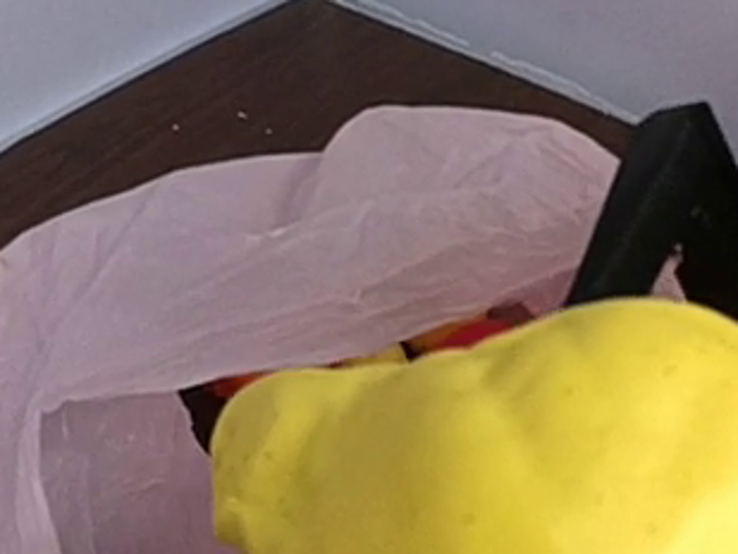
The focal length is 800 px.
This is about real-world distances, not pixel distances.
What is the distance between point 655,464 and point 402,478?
0.02 meters

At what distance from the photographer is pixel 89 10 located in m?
0.68

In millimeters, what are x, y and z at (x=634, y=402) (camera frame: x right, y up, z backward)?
(20, -10, -58)

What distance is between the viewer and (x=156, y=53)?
761mm

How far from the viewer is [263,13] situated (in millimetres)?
823

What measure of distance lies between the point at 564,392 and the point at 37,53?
27.78 inches

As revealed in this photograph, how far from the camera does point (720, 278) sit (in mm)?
134

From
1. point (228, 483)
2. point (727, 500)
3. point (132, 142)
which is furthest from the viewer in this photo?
point (132, 142)

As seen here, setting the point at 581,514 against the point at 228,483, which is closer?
the point at 581,514

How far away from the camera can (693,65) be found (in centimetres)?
66.5

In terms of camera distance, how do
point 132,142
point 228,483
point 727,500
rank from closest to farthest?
point 727,500 → point 228,483 → point 132,142

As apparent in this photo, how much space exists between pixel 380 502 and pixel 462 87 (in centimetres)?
68.8

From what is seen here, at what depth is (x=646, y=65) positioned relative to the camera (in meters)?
0.70

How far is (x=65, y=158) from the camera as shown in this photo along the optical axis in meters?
0.64

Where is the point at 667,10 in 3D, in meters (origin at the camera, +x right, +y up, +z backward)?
(0.262, 0.238, -0.653)

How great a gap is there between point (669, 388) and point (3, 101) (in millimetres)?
708

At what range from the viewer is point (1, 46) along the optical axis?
62.8 centimetres

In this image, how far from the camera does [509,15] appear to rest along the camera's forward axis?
0.77 m

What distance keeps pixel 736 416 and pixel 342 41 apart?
0.76m

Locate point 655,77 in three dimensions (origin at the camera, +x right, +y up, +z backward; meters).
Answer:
(0.264, 0.186, -0.698)

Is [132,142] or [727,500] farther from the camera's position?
[132,142]

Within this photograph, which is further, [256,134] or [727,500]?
[256,134]

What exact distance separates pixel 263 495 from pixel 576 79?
738 mm
